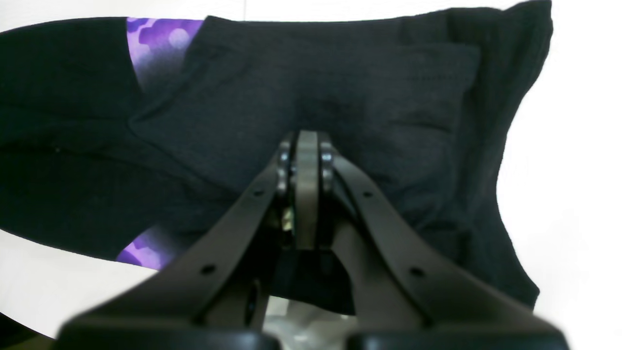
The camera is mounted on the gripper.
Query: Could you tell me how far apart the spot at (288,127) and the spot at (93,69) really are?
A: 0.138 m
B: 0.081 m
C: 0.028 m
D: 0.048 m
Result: A
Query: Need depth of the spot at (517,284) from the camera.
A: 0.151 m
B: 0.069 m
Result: A
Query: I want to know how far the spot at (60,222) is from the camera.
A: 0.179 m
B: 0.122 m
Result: A
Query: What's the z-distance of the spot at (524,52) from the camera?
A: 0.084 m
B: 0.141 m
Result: B
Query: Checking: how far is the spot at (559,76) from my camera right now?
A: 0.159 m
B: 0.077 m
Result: A
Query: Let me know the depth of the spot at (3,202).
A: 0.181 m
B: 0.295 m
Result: A
